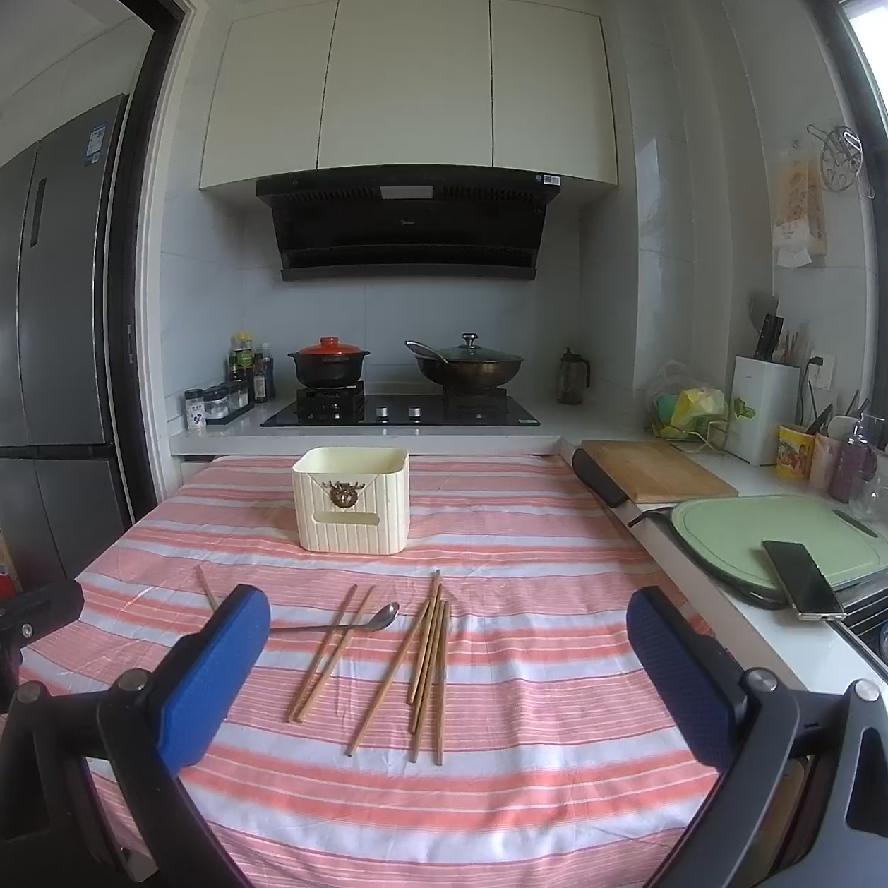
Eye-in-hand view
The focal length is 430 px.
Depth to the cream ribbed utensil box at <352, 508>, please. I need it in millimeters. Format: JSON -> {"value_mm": 591}
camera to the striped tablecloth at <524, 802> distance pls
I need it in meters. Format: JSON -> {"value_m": 0.244}
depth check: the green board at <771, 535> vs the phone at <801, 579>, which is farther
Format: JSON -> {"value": "green board"}
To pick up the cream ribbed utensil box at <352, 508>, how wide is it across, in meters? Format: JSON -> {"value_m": 0.166}
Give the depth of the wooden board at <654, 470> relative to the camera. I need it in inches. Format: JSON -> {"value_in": 29.2}
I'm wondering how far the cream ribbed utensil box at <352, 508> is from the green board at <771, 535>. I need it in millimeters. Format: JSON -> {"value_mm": 609}
